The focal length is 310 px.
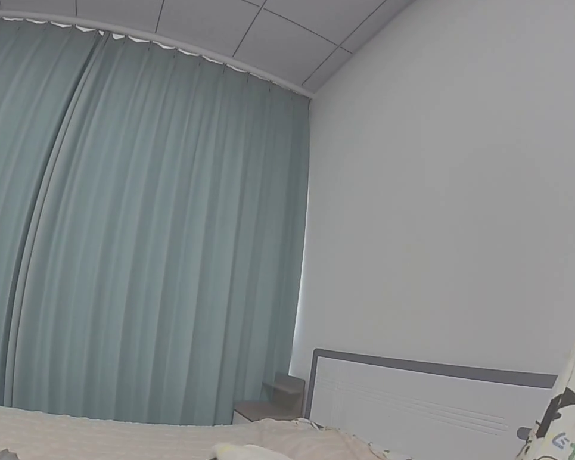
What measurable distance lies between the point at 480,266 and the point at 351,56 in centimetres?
184.8

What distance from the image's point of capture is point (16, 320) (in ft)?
3.816

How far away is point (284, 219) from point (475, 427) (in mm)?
1694

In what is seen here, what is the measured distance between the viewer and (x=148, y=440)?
953 millimetres

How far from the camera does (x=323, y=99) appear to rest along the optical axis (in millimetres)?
2499

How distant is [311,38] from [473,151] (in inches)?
58.32

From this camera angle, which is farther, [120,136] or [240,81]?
[240,81]

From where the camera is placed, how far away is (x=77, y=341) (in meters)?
1.319

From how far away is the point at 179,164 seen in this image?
6.280 feet

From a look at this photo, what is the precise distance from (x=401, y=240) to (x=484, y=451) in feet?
3.130

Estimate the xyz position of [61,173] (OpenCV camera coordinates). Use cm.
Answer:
(-127.1, -38.8, 150.1)

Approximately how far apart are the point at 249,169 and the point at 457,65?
1.397 metres

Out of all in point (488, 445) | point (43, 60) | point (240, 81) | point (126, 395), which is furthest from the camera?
point (240, 81)

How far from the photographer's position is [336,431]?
46.32 inches

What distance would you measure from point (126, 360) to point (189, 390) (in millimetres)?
418

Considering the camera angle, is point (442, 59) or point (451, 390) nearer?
point (451, 390)

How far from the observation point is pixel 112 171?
65.75 inches

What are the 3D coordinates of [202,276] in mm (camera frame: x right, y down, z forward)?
(-507, 274, 1797)

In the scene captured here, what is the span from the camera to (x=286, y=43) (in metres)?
2.197

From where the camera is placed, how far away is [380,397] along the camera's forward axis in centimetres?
124.5

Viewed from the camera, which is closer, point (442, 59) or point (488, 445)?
point (488, 445)

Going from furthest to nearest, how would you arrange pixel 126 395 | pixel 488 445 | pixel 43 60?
pixel 43 60 > pixel 126 395 > pixel 488 445

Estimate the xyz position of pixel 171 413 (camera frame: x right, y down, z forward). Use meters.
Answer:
(-0.645, 1.041, 1.472)
